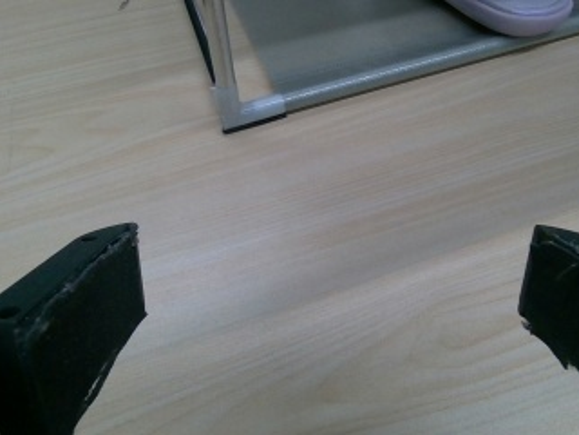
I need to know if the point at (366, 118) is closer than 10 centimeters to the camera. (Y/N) N
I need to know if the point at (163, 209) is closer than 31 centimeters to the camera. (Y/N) Y
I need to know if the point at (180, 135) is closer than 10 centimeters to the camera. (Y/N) N
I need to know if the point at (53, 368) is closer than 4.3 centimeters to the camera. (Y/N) N
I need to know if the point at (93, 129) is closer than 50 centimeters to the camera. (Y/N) Y
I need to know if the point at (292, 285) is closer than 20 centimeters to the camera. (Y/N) Y
